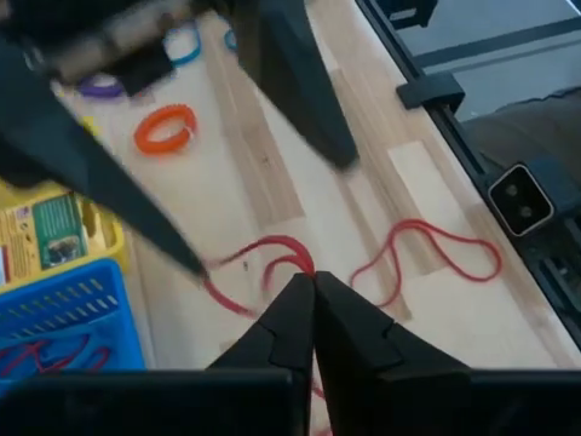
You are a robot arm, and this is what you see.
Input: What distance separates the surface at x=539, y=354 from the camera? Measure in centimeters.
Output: ~26.8 centimeters
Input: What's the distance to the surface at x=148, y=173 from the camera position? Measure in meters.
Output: ~0.325 meters
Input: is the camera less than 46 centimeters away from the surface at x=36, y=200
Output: yes
